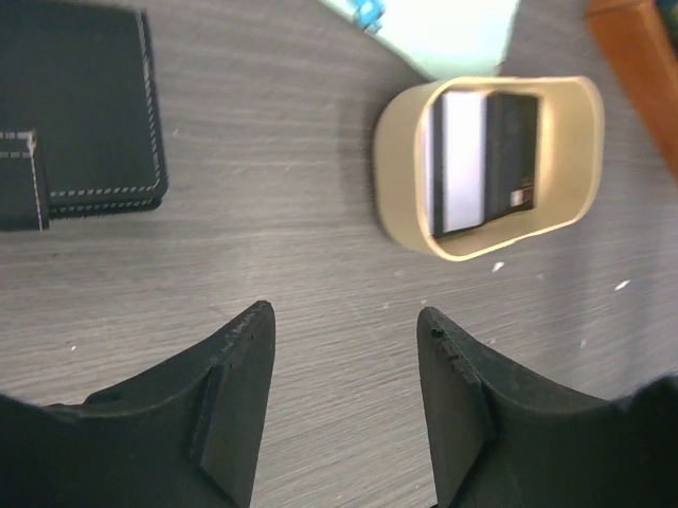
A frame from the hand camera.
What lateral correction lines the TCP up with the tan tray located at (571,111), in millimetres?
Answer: Probably 168 mm to the right.
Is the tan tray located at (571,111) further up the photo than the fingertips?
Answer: Yes.
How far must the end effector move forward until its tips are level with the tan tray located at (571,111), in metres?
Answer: Still 0.22 m.
